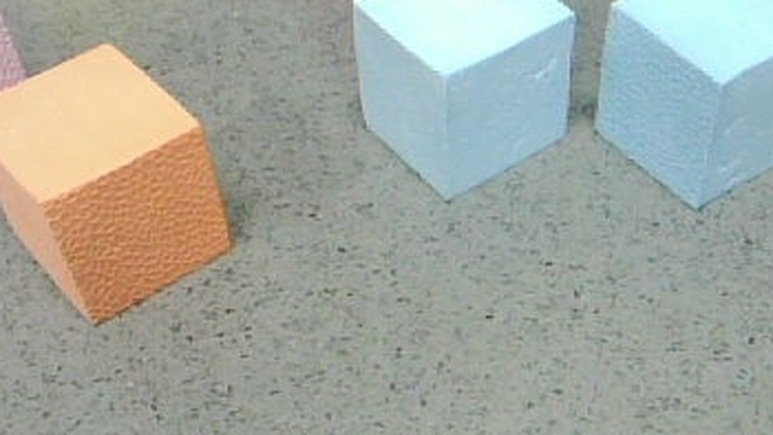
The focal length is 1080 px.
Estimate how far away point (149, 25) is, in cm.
50.1
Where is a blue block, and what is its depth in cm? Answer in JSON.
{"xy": [460, 40], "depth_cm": 38.8}
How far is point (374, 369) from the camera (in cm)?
37.1
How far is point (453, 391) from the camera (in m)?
0.364
